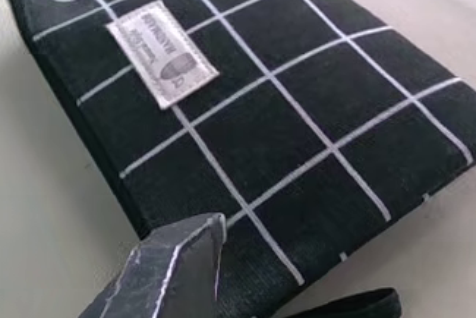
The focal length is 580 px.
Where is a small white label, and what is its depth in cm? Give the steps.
Pixel: (160, 50)
Edge pixels: (136, 68), (186, 34)
Apparent span = √((186 − 136)² + (68 − 34)²) = 60 px
True span ≈ 2.3 cm
Distance = focal length × true span ÷ apparent span = 580 × 2.3 ÷ 60 = 22.2 cm
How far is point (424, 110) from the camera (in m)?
0.189
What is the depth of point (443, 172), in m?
0.178
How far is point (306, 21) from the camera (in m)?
0.219
